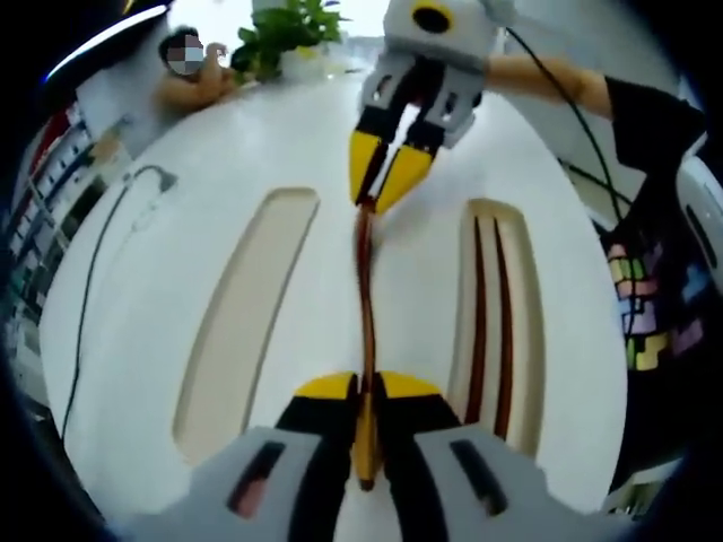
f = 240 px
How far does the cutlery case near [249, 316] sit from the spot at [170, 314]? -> roughly 84 mm
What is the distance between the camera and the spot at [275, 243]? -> roughly 177 mm
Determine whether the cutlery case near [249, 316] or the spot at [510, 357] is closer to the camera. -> the spot at [510, 357]
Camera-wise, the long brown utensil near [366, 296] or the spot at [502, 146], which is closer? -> the long brown utensil near [366, 296]
